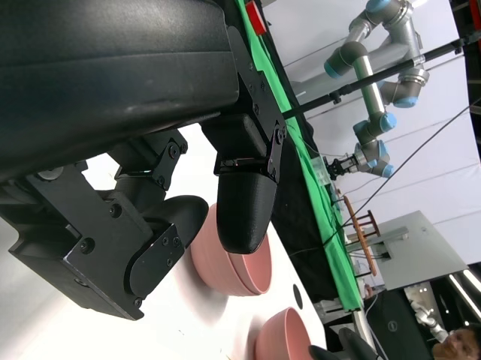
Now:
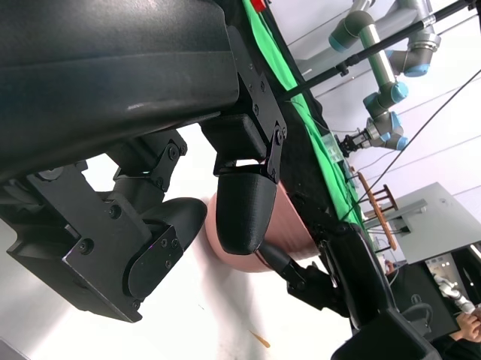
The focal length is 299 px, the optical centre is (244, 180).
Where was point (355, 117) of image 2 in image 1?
[344, 142]
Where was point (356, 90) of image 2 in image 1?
[347, 115]
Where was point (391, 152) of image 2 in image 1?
[377, 178]
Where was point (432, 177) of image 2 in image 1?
[415, 205]
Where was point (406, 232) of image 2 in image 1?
[386, 258]
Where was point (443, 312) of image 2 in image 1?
[418, 340]
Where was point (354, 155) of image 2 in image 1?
[341, 179]
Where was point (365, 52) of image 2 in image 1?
[358, 83]
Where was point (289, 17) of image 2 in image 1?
[287, 40]
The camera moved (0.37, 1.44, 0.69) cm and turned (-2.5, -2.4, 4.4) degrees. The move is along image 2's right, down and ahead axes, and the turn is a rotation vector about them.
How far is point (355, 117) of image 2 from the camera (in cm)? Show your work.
Match in image 1: (344, 142)
Lens distortion: small
Corrected for the turn = (344, 142) rotated by (2.5, 2.4, -4.4) degrees = (355, 120)
Disparity in y = 120 - 117 = 3 px, too small to triangulate
Estimated depth ~ 215.3 cm
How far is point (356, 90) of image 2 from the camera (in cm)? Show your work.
Match in image 1: (347, 115)
Lens distortion: small
Corrected for the turn = (347, 115) rotated by (2.5, 2.4, -4.4) degrees = (356, 92)
Disparity in y = 92 - 90 = 2 px, too small to triangulate
Estimated depth ~ 207.7 cm
